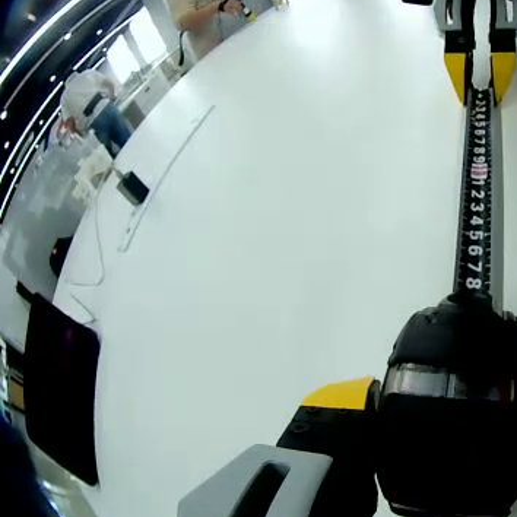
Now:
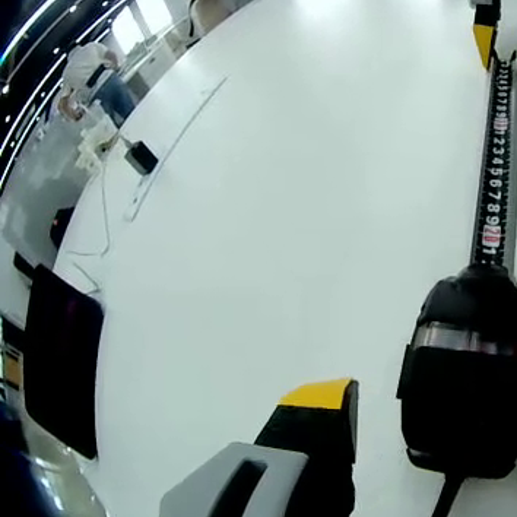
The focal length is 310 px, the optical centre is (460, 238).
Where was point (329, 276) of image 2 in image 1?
[316, 303]
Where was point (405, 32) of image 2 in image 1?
[391, 52]
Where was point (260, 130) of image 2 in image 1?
[250, 157]
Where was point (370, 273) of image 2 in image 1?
[357, 299]
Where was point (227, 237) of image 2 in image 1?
[218, 265]
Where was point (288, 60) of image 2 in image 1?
[277, 86]
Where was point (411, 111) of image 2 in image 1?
[397, 131]
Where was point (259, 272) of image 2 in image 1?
[248, 300]
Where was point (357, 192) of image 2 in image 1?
[343, 215]
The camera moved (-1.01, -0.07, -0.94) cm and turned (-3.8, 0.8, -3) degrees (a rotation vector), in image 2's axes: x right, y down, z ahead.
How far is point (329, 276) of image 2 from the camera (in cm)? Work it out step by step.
Match in image 1: (316, 303)
Lens distortion: too large to triangulate
Estimated depth: about 19.7 cm
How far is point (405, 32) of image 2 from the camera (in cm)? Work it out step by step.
Match in image 1: (391, 52)
Lens distortion: too large to triangulate
Estimated depth: about 36.6 cm
